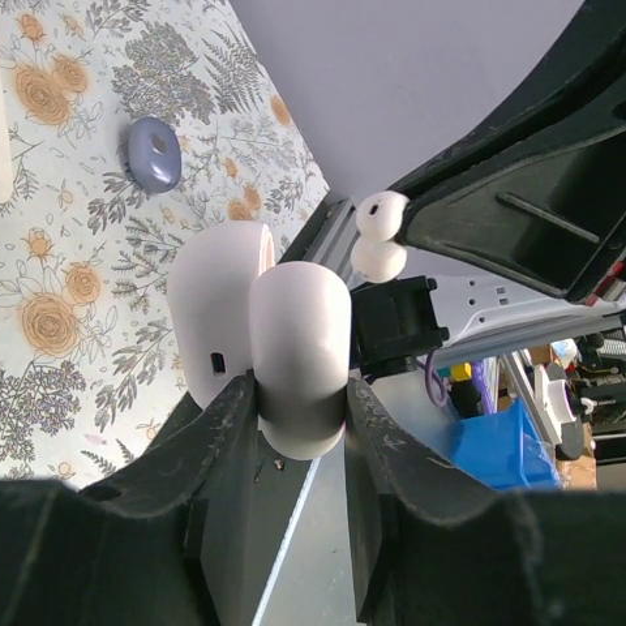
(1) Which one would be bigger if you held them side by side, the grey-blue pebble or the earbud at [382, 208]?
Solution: the grey-blue pebble
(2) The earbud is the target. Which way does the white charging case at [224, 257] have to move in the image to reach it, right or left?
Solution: right
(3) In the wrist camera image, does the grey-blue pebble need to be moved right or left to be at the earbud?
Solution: right
